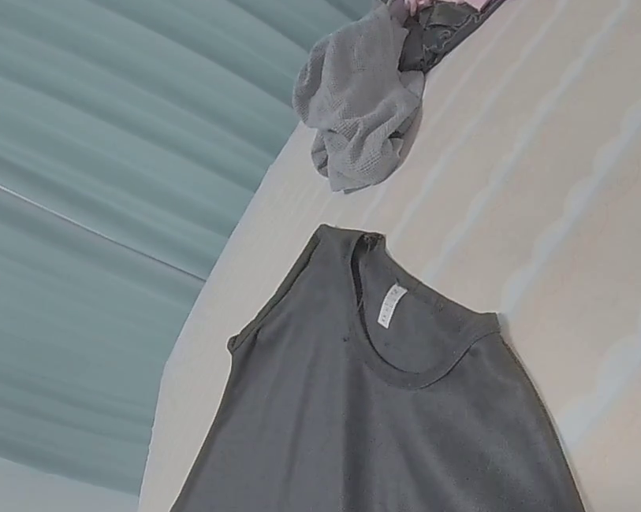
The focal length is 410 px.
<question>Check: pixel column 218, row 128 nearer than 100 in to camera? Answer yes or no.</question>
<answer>Yes</answer>
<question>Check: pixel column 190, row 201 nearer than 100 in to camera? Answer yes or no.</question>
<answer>Yes</answer>
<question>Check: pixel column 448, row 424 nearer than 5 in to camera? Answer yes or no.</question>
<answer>No</answer>
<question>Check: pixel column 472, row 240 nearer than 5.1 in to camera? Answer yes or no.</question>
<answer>No</answer>
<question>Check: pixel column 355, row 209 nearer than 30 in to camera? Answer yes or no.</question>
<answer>Yes</answer>
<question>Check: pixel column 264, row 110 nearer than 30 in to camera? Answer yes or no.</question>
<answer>No</answer>
